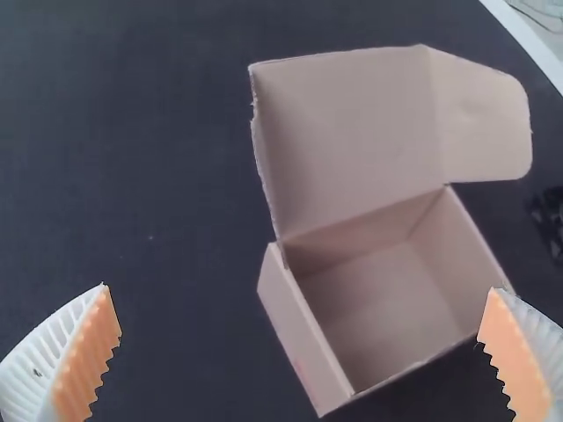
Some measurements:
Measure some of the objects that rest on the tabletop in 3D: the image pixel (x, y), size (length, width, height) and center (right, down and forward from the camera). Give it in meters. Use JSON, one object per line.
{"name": "open cardboard box", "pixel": [376, 268], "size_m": [0.207, 0.201, 0.193], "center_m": [0.089, 0.011, 0.372]}

